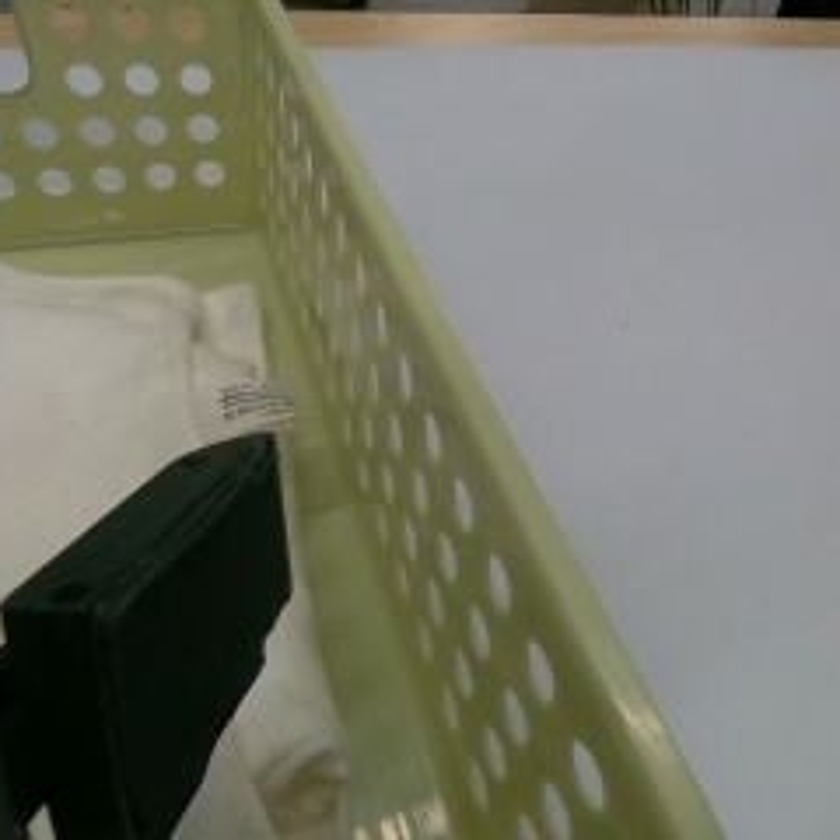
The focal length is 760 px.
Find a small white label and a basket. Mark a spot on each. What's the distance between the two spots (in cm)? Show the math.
Small white label: pixel (246, 407), depth ~ 17.9 cm
Basket: pixel (162, 162), depth ~ 24.1 cm
Offset in the image plane ~ 9.4 cm
Depth offset = 24.1 - 17.9 = 6.2 cm
Straight-line distance = sqrt(offset in the image plane**2 + depth offset**2) = sqrt(9.4**2 + 6.2**2) = 11.3 cm
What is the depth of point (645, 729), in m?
0.092
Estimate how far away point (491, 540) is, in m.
0.118
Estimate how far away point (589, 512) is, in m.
0.214
